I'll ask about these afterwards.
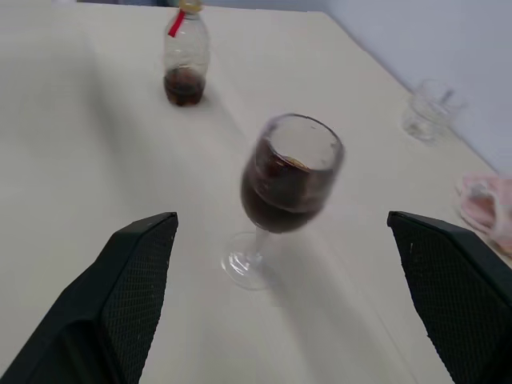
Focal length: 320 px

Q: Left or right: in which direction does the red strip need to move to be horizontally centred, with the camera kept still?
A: Right.
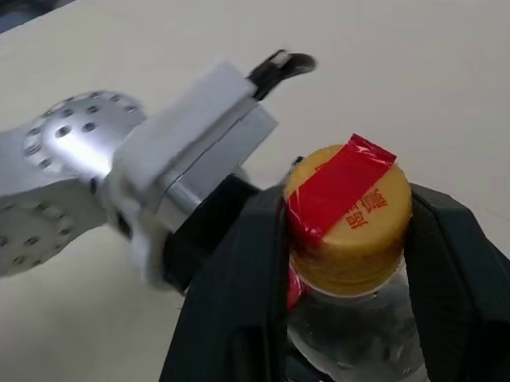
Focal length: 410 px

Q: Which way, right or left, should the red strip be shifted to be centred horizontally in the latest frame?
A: Left.
